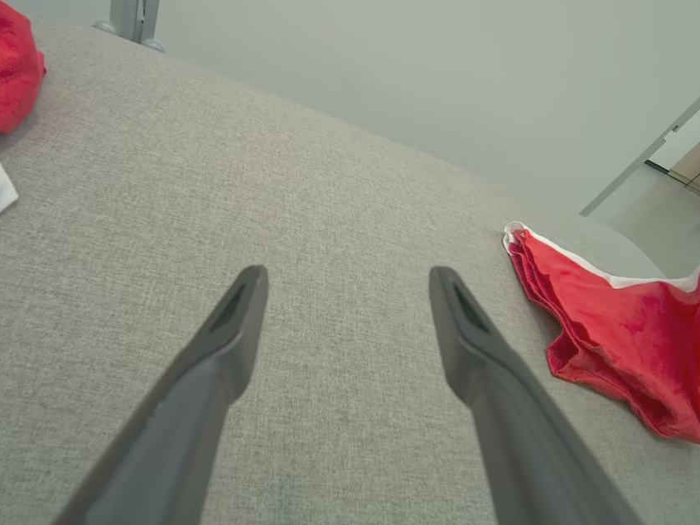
Looking through the camera, the surface at (639, 266) is about 505 mm away.
From the look of it, the surface at (377, 441) is 181 mm from the camera.
Along the optical axis, the pale wall located at (385, 54) is offset behind the surface at (184, 413) by 560 mm.
Measured from the camera, the surface at (33, 132) is 200 mm away.
